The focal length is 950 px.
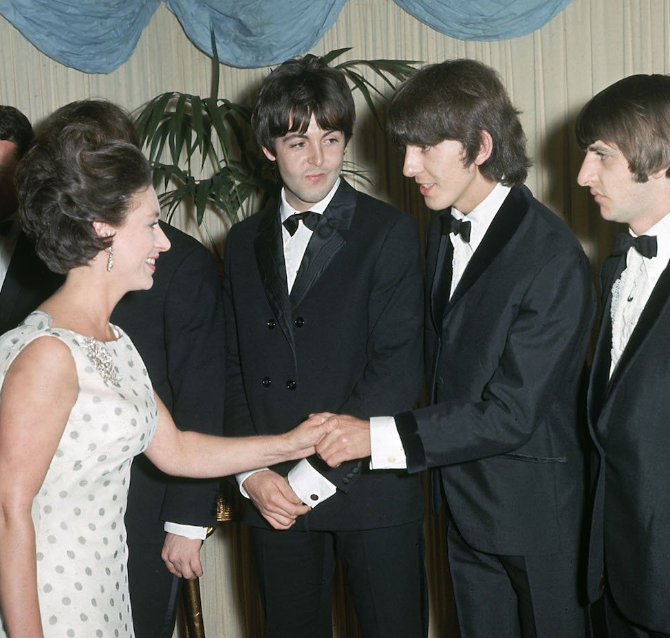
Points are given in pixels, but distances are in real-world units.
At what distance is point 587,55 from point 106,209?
2.25m

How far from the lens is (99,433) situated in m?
1.79

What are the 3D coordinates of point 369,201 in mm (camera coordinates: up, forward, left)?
(311, 2520, -90)

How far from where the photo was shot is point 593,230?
3.49m

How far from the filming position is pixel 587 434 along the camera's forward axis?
2275 mm

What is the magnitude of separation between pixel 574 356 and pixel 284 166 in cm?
90

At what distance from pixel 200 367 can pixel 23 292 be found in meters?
0.56

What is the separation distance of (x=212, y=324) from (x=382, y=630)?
88 cm

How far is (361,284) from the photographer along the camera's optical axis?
2414 mm

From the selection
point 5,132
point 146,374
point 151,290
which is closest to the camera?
point 146,374

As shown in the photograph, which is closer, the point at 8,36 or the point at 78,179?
the point at 78,179

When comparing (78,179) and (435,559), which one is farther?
(435,559)

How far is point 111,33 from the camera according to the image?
12.8 ft

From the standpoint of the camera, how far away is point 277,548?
245cm

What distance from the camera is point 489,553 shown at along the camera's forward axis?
225 cm

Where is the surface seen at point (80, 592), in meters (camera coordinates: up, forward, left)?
(-0.52, 1.80, 0.48)

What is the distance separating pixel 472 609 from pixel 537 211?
0.97 m

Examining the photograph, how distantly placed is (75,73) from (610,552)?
9.41 feet

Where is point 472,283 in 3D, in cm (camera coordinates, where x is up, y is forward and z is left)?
(8, 223, -32)

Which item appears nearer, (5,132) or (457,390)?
(457,390)

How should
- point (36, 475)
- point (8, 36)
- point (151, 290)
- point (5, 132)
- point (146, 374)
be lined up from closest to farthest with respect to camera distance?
point (36, 475)
point (146, 374)
point (151, 290)
point (5, 132)
point (8, 36)

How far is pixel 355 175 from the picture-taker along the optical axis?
12.3ft

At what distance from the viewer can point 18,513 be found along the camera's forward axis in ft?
5.36
